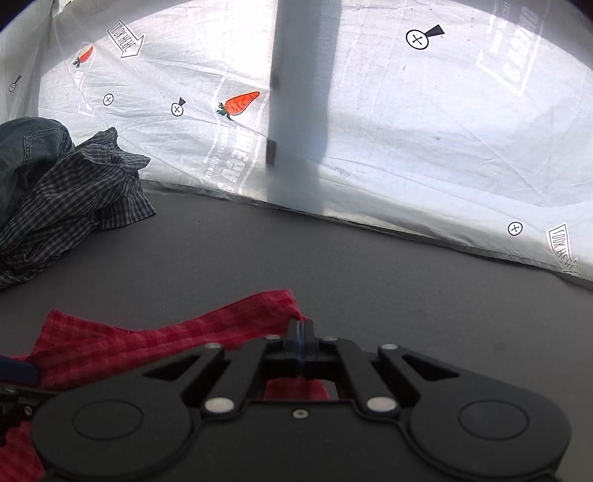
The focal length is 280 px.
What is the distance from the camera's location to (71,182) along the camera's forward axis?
0.264 m

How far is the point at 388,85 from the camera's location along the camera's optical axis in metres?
0.294

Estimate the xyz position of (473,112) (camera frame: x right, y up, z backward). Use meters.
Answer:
(0.225, 0.192, -0.276)

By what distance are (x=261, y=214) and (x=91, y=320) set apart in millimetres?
284

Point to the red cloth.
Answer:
(148, 345)

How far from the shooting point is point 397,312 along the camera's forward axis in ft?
0.850

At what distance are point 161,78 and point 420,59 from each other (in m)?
0.410

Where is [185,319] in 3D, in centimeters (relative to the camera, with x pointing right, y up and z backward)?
(-10.6, -5.6, -22.8)

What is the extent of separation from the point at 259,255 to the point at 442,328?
0.218m

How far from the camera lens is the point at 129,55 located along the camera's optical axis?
337 mm

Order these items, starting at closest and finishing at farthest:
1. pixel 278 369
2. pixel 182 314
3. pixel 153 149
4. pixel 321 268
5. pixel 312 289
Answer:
pixel 278 369, pixel 182 314, pixel 312 289, pixel 321 268, pixel 153 149

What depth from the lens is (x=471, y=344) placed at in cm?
22.3

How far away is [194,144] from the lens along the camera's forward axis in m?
0.410

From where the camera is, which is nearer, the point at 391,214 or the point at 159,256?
the point at 159,256

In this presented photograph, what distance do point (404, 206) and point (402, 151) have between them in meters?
0.082

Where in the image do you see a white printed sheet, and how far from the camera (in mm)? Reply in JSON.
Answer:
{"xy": [408, 148], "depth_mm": 337}

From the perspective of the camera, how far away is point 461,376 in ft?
0.201

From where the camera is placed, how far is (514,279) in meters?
0.320

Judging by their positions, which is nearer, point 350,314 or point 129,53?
point 350,314
